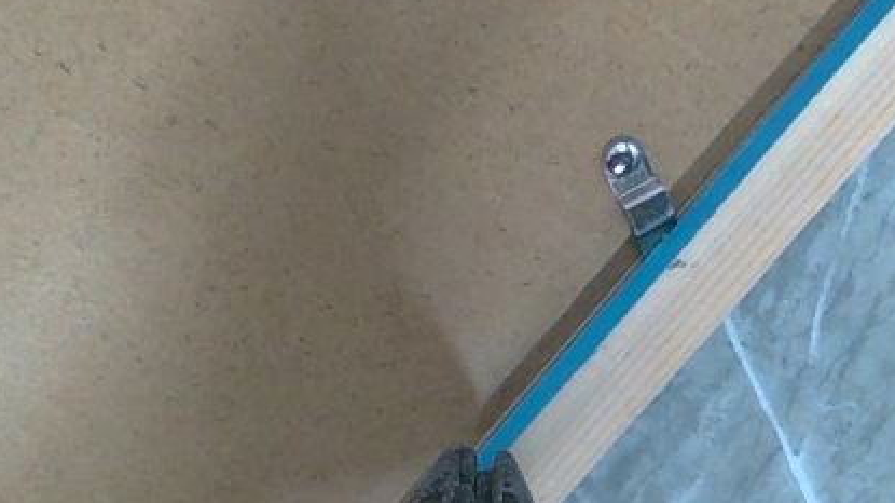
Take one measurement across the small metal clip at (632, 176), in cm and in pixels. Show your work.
Actual size: about 1.8 cm
Endpoints: (615, 141), (662, 239)
Size in the image = sqrt((662 - 615)^2 + (239 - 141)^2) = 109 px
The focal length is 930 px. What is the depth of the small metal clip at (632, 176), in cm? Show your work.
Distance from the camera = focal length * actual size / size in the image = 930 * 1.8 / 109 = 15.4 cm
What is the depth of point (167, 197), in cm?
13.7
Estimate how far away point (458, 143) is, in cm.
14.4
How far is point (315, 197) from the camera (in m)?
0.14
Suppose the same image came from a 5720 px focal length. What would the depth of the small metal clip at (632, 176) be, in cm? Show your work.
Distance from the camera = focal length * actual size / size in the image = 5720 * 1.8 / 109 = 94.5 cm
